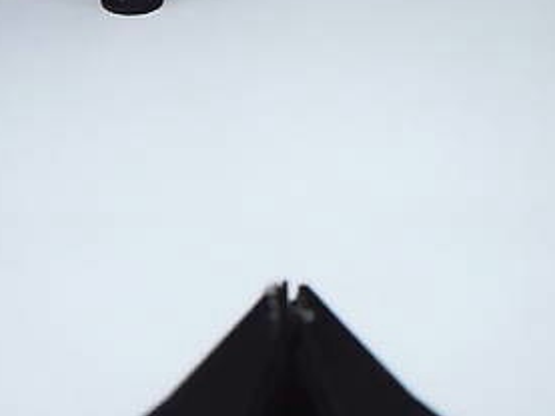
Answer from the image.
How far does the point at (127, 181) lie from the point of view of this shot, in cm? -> Somewhere near 31.6 centimeters.
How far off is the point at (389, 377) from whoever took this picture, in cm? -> The camera is 10.2 centimeters from the point at (389, 377).
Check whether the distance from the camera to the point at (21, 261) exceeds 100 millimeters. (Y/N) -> Y
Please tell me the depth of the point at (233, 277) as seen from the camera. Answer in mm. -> Looks like 281 millimeters.
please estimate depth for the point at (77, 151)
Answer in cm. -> Close to 32.9 centimeters.
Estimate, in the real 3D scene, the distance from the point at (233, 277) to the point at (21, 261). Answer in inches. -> Roughly 2.6 inches.
